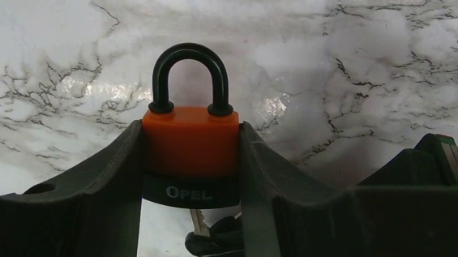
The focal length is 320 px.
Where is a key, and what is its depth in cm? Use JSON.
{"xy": [202, 233], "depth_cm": 17.4}
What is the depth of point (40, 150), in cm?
19.0
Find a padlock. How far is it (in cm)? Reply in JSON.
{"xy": [191, 141], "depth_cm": 13.2}
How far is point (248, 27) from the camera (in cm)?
16.6
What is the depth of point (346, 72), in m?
0.171
